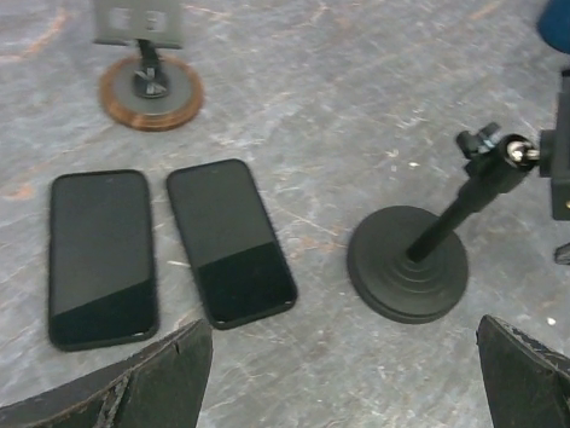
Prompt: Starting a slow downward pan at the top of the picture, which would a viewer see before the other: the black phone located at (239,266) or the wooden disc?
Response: The wooden disc

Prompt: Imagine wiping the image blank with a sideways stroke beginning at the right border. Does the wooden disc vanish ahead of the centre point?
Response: No

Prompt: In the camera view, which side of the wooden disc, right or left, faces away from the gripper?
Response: Left

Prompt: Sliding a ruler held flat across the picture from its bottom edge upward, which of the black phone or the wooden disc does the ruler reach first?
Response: The black phone

